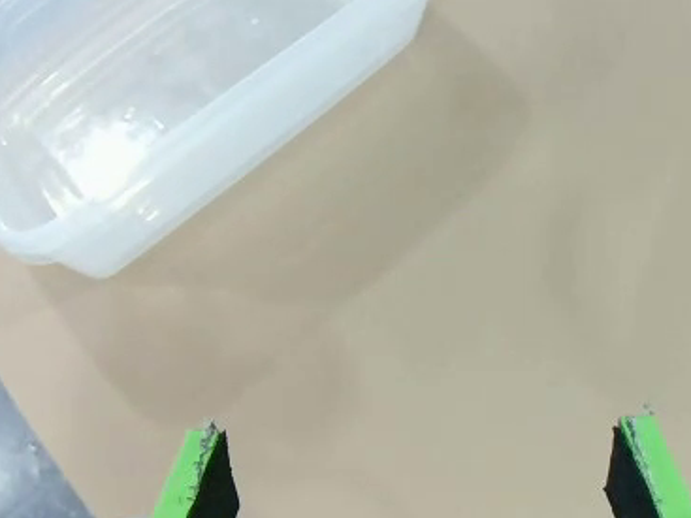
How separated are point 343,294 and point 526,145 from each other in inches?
6.44

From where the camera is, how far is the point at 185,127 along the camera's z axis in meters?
0.333

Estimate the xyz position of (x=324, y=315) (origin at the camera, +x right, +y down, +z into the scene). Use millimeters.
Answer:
(-13, 35, 420)

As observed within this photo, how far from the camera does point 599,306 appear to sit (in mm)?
418

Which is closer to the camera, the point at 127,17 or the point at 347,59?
the point at 347,59

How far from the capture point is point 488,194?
1.457 feet

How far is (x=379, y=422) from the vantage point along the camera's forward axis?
398 millimetres

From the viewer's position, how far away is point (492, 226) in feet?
1.431

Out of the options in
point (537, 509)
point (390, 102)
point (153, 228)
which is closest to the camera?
point (537, 509)

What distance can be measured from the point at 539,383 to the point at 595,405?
0.129 ft

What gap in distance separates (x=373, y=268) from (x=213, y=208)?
113 mm

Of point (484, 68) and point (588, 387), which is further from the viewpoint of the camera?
point (484, 68)

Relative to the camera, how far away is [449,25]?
0.489 metres

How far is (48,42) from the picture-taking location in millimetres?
458

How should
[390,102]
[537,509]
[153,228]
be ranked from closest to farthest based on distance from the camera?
[537,509], [153,228], [390,102]

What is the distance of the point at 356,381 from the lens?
406mm

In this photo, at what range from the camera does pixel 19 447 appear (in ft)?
3.935

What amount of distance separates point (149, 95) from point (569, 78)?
1.001ft

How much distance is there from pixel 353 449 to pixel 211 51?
0.291 m

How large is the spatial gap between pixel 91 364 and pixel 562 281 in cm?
30.6

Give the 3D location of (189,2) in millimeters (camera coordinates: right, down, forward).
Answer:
(-122, -192, 487)

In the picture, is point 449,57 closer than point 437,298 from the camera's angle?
No

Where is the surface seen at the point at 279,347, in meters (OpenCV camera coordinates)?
(-0.041, 0.054, 0.414)
